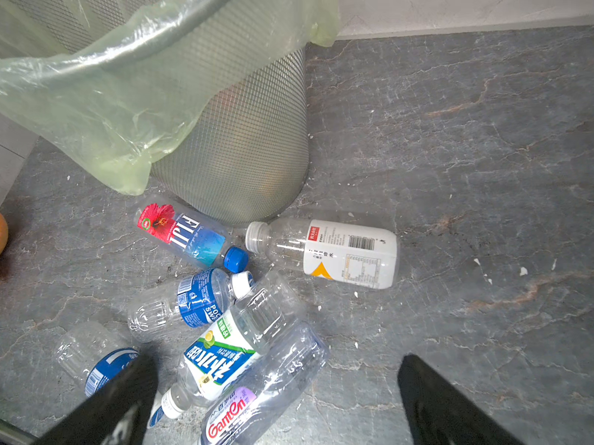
checking depth order, the spot at pixel (22, 378) or the spot at pixel (514, 355) nearer the camera? Answer in a sentence.
Of the spot at pixel (22, 378) and the spot at pixel (514, 355), the one in front from the camera's view is the spot at pixel (514, 355).

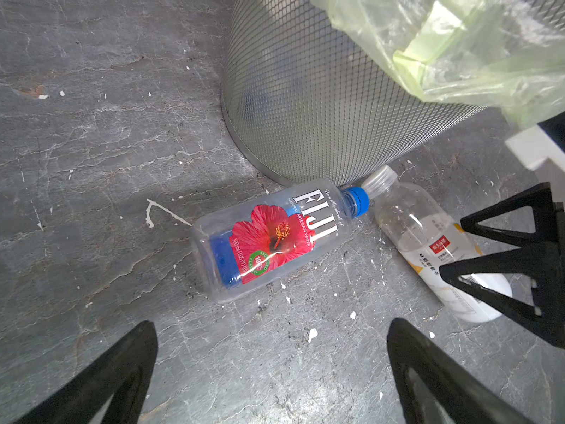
checking depth order, the spot at pixel (487, 35) or the spot at pixel (201, 145) nearer the camera? Answer in a sentence.
Of the spot at pixel (487, 35) and the spot at pixel (201, 145), the one in front from the camera's view is the spot at pixel (487, 35).

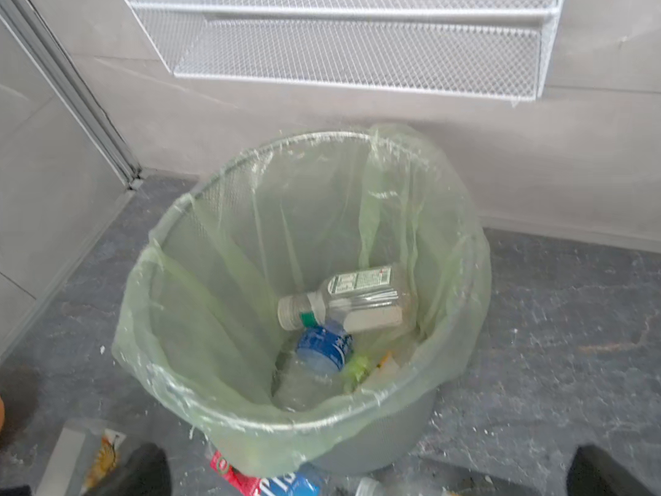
checking depth order, the spot at pixel (660, 99) or the spot at pixel (113, 364) nearer the camera? Answer in a sentence.
Of the spot at pixel (660, 99) and the spot at pixel (113, 364), the one in front from the camera's view is the spot at pixel (660, 99).

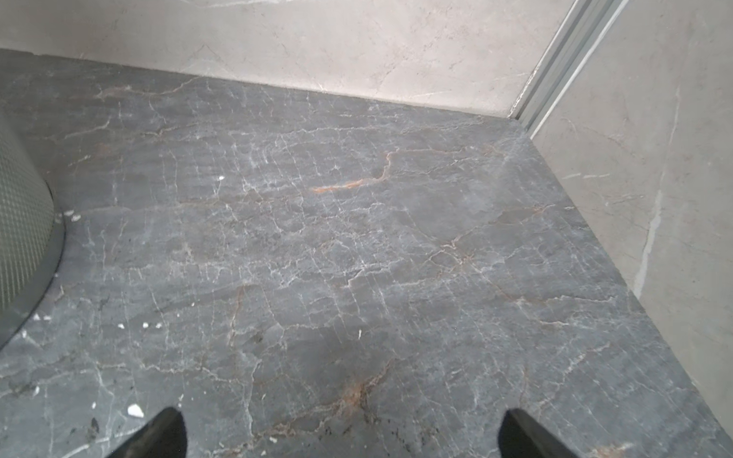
checking depth order, the spot at pixel (681, 204) or the spot at pixel (39, 421) nearer the camera? Answer in a sentence.
Of the spot at pixel (681, 204) and the spot at pixel (39, 421), the one in front from the camera's view is the spot at pixel (39, 421).

